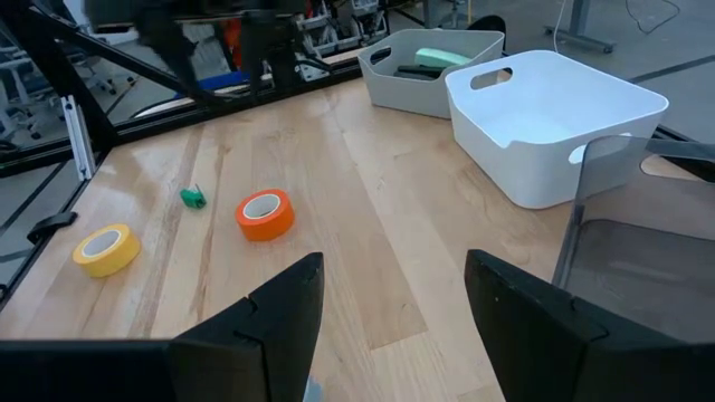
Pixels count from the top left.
Input: If you had to nudge the orange tape roll at (264,211) into the gripper's reach, which direction, right or left, in the camera frame would you nudge it?
Output: right
Input: Would pushing the yellow roll at (107,250) to the right, as seen from the camera, move it toward the orange tape roll at (264,211)?
Output: yes
